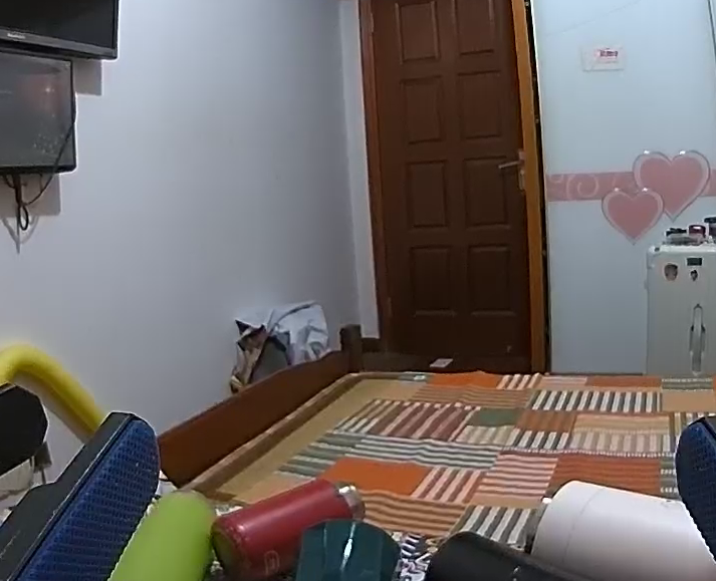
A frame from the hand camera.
Input: Depth-wise, the surface at column 656, row 508 or the surface at column 375, row 215: which comes first?
Output: surface at column 656, row 508
Input: What is the Euclidean distance between the surface at column 704, row 161 and the surface at column 514, row 532, in meters? No need to be exact.
Output: 1.7
Input: Quick one: the surface at column 455, row 44 nearer the lens than the surface at column 704, row 161? Return a boolean.
Output: false
Input: Find which of the surface at column 688, row 205 and the surface at column 514, row 532 lies farther from the camera.
Output: surface at column 688, row 205
Input: Is it more than 0.8 m from the camera to the surface at column 22, row 237? Return a boolean.
Output: true
Input: What's the 3D distance the surface at column 22, row 237 to the surface at column 455, row 44, in meters? No need to be exact.
Output: 2.2
